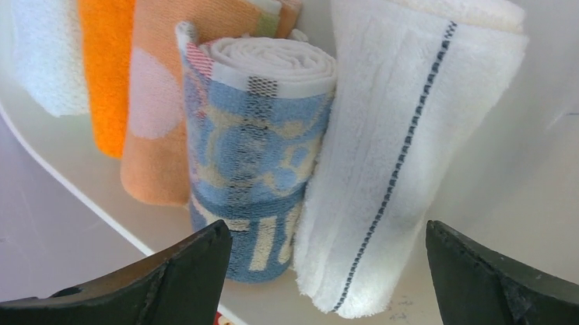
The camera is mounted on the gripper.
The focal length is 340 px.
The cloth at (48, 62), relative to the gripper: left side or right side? left
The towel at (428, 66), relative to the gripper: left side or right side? right
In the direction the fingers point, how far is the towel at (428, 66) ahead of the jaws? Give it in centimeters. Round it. 2 cm
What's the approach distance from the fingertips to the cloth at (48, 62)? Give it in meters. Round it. 0.12 m
